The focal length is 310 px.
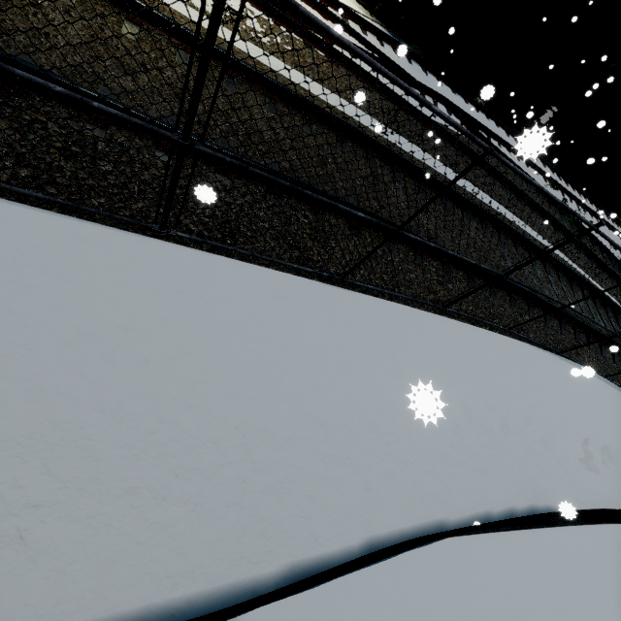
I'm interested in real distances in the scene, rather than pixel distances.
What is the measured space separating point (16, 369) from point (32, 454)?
56cm

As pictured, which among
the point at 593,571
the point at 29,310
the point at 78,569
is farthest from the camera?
the point at 593,571

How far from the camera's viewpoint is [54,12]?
3.38 m

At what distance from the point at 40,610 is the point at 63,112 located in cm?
379

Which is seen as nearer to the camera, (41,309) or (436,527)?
(41,309)

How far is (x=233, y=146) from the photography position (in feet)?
12.9

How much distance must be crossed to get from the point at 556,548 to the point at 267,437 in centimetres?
388

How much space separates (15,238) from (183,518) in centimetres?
243

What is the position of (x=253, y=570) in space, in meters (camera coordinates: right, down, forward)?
(-0.44, 2.02, 2.42)

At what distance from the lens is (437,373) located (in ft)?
14.0

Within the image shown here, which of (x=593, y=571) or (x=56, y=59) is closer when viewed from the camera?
(x=56, y=59)

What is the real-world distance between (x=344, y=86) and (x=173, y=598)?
854 centimetres

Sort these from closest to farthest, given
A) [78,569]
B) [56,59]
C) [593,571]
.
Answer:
[78,569]
[56,59]
[593,571]

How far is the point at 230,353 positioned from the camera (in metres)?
2.84

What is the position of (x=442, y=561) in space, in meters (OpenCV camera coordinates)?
(1.22, 2.30, 2.85)

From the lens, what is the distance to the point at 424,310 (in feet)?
15.6

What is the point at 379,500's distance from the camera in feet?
10.2

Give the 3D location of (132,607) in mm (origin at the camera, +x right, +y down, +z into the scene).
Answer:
(-1151, 1923, 2008)

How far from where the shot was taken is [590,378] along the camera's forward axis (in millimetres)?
7059

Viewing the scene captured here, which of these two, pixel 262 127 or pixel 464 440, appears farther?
pixel 262 127

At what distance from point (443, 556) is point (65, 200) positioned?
15.2 feet

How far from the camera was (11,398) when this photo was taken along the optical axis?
76.8 inches

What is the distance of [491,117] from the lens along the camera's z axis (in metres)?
13.6
